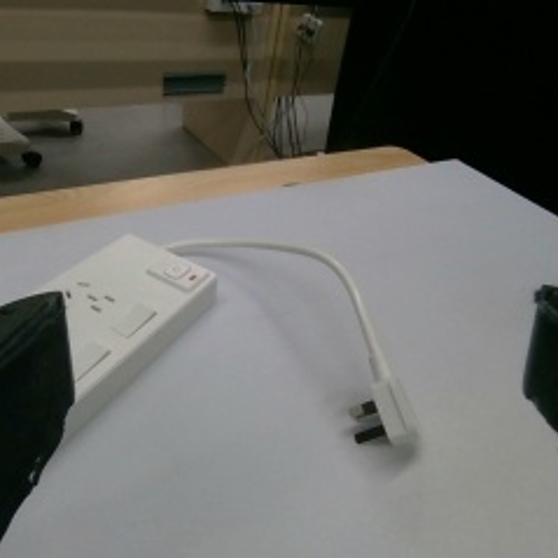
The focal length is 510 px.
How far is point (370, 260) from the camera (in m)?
0.463
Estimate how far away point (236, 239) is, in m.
0.422
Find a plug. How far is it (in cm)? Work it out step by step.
Pixel: (388, 407)
Edge pixels: (351, 410), (412, 410)
Size in pixels = 412 - 351 = 61 px
Actual size ~ 3.5 cm
Depth = focal length * actual size / size in pixels = 510 * 3.5 / 61 = 29.3 cm
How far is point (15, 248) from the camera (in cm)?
40.3
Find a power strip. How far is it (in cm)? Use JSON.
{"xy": [136, 290], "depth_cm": 34.6}
